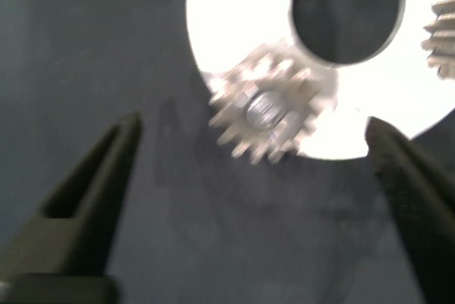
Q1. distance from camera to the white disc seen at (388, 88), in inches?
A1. 6.1 inches.

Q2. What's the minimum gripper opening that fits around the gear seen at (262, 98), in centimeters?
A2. 3.8 centimeters.

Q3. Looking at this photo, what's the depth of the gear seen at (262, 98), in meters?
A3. 0.121 meters.

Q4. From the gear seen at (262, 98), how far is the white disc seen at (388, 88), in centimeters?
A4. 7.2 centimeters.

